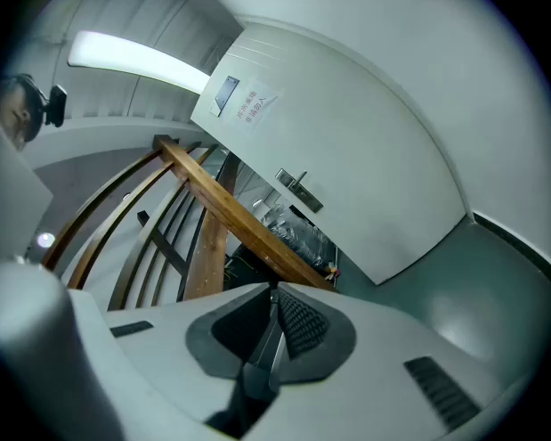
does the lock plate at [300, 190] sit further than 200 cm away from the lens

no

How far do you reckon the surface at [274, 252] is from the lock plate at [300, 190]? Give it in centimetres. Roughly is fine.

46

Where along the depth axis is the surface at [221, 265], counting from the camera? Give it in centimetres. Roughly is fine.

77

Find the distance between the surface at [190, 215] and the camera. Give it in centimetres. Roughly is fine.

239

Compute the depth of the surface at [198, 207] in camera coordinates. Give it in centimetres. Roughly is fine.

265

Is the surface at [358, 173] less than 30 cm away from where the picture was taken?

no

